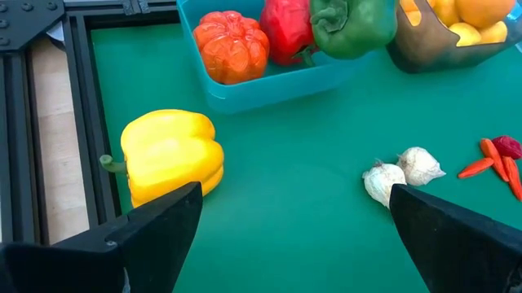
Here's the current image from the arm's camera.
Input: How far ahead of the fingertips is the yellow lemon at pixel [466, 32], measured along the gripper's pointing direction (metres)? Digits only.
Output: 0.296
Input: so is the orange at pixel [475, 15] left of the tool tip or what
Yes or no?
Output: No
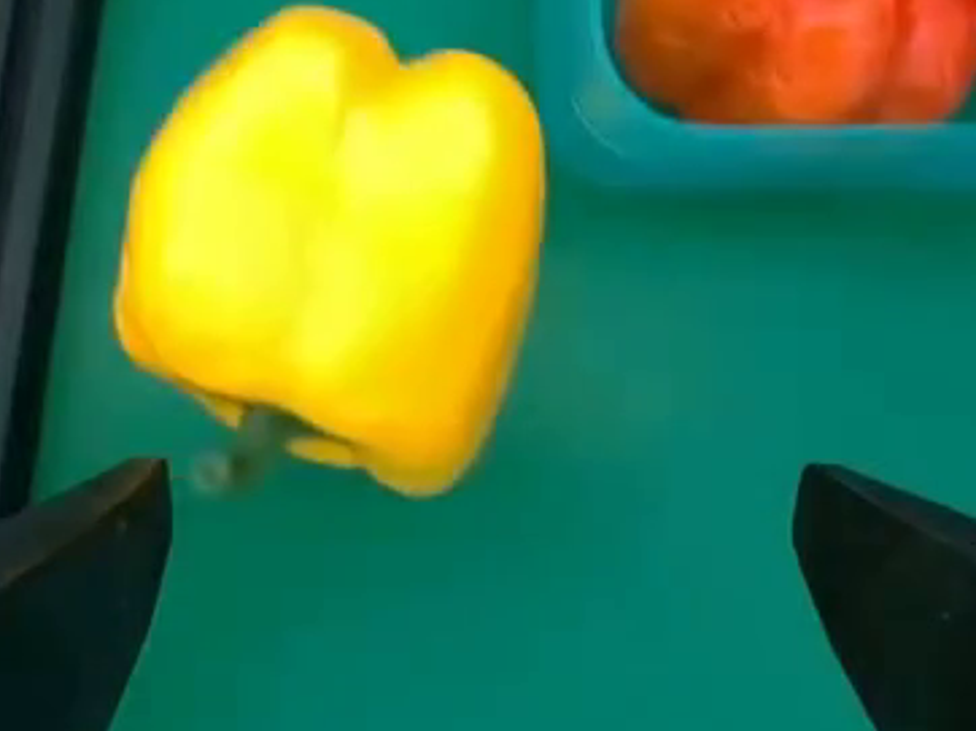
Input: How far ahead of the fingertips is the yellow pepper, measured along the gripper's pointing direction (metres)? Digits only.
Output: 0.029
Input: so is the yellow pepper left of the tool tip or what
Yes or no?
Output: Yes
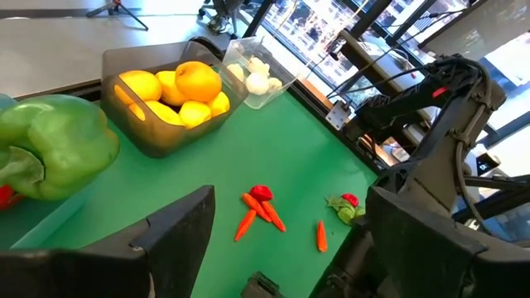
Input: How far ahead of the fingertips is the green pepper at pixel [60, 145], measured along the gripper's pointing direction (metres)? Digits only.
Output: 0.077
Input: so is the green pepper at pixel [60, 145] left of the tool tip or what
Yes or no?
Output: Yes
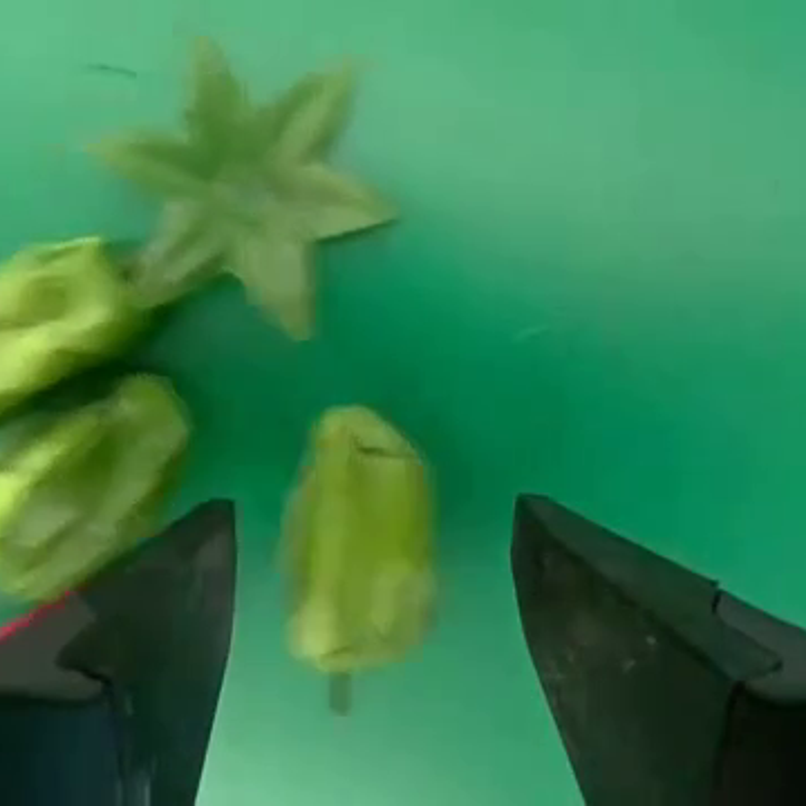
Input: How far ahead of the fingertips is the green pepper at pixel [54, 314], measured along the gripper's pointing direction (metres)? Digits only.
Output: 0.012
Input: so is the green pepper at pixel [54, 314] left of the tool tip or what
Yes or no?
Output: Yes
